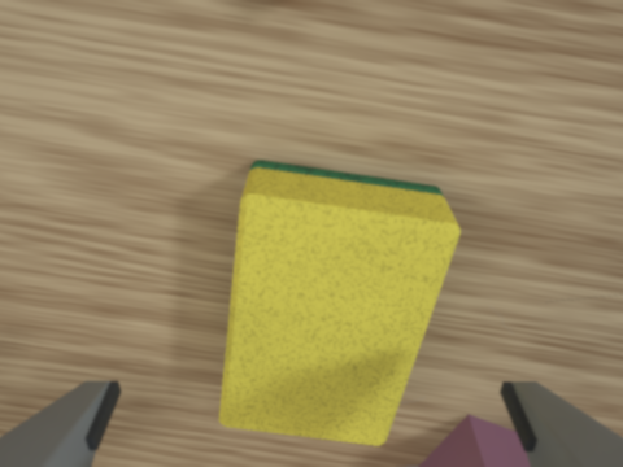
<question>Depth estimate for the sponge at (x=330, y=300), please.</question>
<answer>Approximately 153 mm.</answer>
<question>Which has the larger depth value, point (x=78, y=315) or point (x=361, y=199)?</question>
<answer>Point (x=78, y=315).</answer>
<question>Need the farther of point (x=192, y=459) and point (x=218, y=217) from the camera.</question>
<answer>Point (x=192, y=459).</answer>
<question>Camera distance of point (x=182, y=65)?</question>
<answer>Approximately 146 mm.</answer>
